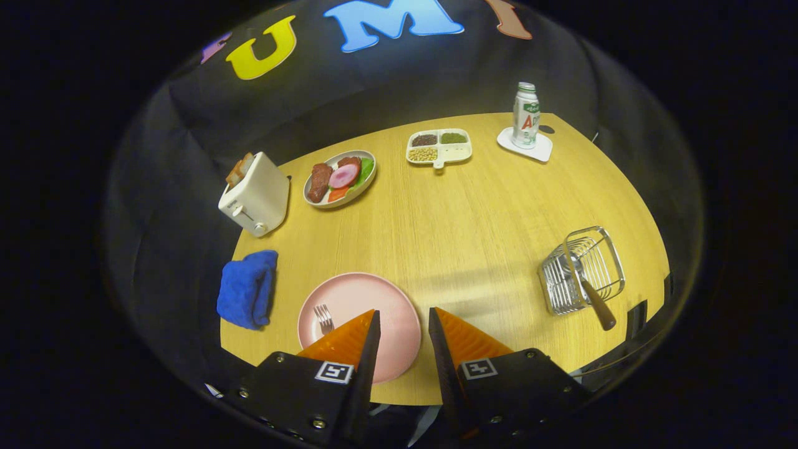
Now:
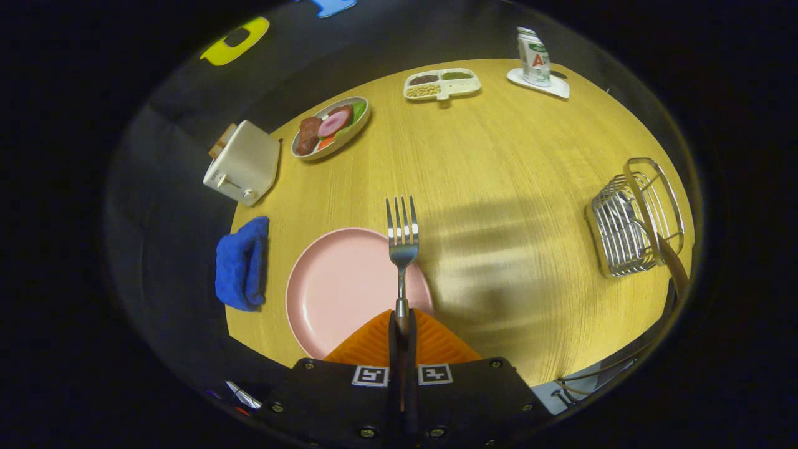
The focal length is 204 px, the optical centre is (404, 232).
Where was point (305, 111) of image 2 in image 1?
[315, 151]
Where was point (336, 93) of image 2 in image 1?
[345, 138]
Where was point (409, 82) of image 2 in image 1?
[411, 142]
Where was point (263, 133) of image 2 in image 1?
[273, 165]
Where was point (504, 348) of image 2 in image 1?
hidden
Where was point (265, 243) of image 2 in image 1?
[274, 274]
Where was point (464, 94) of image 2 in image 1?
[457, 161]
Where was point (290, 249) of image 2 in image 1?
[300, 284]
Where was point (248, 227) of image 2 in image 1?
[257, 256]
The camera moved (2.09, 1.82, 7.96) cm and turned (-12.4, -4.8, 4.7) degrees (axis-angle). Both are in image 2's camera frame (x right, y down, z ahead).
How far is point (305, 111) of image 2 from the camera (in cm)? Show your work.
Match in image 1: (315, 151)
Lens distortion: too large to triangulate
Depth by eye ≈ 51.3 cm
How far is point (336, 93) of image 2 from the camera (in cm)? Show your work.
Match in image 1: (345, 138)
Lens distortion: too large to triangulate
Depth by eye ≈ 47.2 cm
